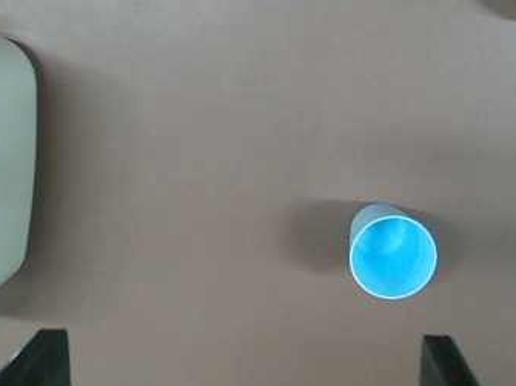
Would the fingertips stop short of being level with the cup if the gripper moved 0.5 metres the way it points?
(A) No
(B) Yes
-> (A)
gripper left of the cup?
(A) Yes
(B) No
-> (A)
